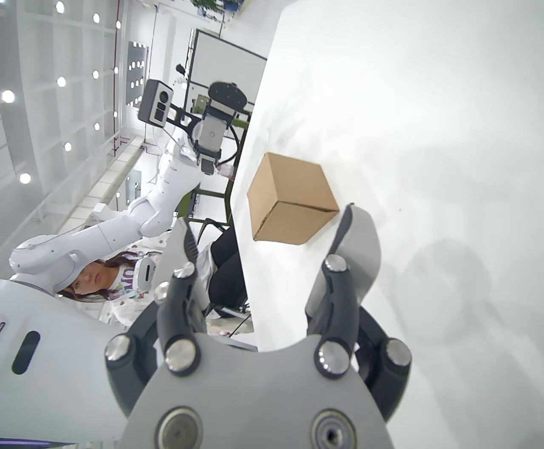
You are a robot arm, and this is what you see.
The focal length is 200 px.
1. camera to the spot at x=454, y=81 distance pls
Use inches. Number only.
5.4
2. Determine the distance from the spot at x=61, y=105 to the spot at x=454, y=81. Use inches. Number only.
255.3
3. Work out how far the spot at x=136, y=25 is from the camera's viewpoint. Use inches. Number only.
197.8
